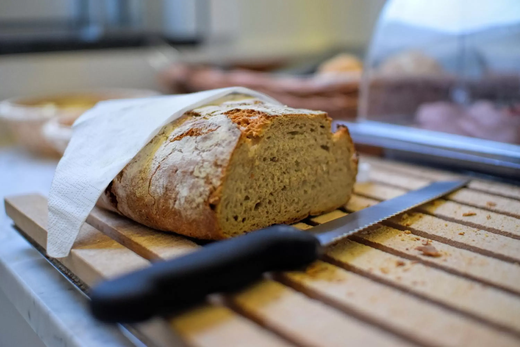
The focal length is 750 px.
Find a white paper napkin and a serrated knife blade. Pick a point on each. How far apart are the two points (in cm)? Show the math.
White paper napkin: pixel (111, 154), depth ≈ 62.8 cm
Serrated knife blade: pixel (381, 211), depth ≈ 62.2 cm
Difference in the image plane ≈ 23.2 cm
Depth difference = 62.8 - 62.2 = 0.6 cm
Straight-line distance = √(difference in the image plane² + depth difference²) = √(23.2² + 0.6²) = 23.2 cm
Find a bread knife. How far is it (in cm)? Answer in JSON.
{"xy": [238, 261], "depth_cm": 49.4}
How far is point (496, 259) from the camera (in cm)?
55.3
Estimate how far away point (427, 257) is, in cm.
55.7
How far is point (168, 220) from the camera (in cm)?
59.0
